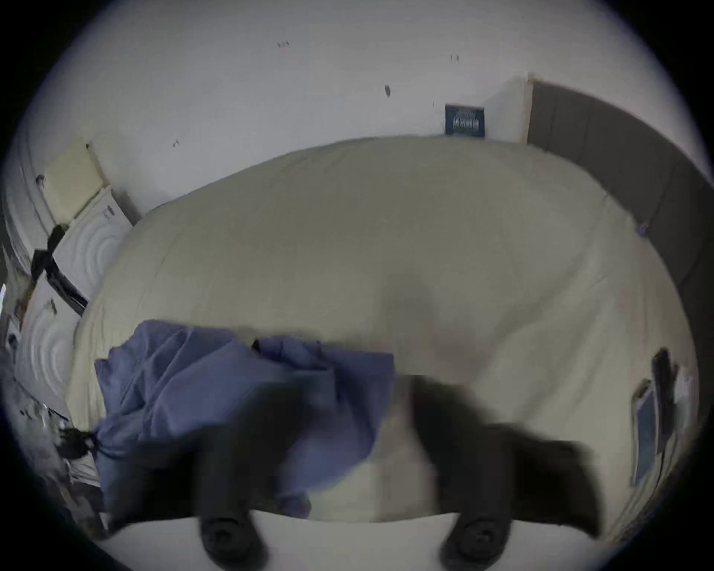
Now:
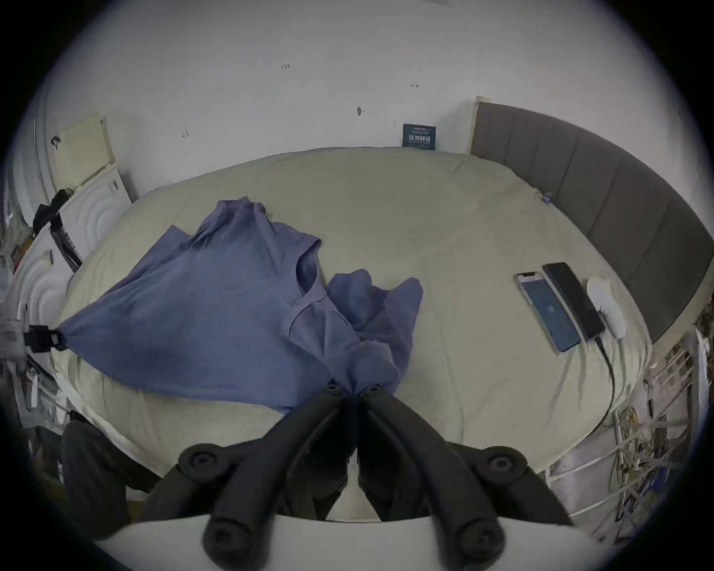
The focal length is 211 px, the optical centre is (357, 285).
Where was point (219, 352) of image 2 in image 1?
out of view
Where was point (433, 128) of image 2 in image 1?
[481, 111]
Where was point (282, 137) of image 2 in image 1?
[292, 132]
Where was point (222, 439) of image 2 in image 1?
out of view
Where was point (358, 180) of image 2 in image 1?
[417, 203]
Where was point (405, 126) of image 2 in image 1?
[447, 108]
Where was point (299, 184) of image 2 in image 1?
[320, 214]
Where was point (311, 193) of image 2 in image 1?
[342, 237]
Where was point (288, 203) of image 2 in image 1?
[304, 264]
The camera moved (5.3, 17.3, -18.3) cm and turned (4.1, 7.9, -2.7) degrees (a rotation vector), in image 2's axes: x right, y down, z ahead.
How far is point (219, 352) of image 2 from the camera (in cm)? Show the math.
Match in image 1: out of view, so can't triangulate
Estimated depth ~ 20.0 cm
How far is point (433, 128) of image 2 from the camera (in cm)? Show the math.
Match in image 1: (481, 111)
Lens distortion: too large to triangulate
Estimated depth ~ 84.9 cm
